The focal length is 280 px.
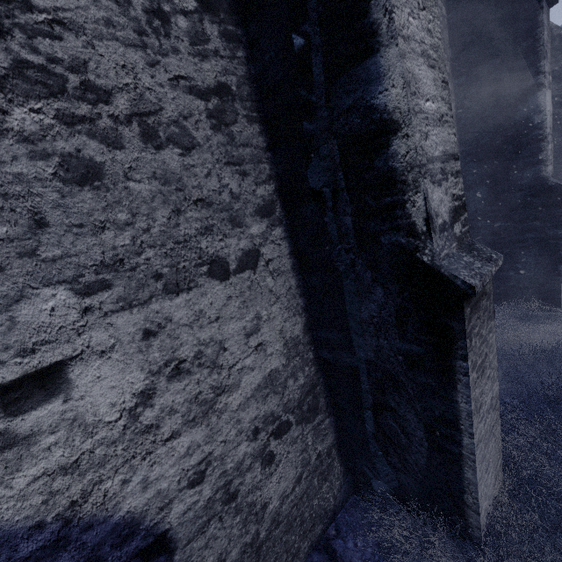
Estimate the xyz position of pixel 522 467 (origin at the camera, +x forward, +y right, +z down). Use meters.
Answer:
(2.44, 2.09, 1.62)

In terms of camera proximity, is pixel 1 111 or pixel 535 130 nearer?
pixel 1 111

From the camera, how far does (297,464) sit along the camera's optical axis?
2344 mm

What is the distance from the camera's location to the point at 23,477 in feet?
4.07

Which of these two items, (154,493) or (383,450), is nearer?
(154,493)

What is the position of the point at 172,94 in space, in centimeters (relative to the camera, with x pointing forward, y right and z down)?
(165, -64, -109)

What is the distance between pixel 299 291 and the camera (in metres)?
2.34

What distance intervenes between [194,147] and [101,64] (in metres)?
0.56

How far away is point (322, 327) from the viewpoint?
7.79 feet

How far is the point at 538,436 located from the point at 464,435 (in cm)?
149

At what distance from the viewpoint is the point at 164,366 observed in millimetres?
1633

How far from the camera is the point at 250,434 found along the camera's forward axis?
2033 mm

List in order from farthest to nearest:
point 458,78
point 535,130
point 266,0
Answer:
point 458,78
point 535,130
point 266,0

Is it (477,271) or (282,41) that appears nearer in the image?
(477,271)

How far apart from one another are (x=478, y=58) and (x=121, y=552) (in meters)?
6.80

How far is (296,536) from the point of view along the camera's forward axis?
2346 mm

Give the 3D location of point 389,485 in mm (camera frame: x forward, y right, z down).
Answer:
(2420, 934, 1758)

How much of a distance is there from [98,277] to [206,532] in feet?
5.73

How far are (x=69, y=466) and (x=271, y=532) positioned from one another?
1.64 meters

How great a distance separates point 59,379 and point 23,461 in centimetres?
36

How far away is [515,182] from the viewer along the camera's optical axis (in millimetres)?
4434

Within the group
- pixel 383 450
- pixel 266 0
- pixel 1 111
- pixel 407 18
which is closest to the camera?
pixel 1 111

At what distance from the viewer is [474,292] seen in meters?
1.45
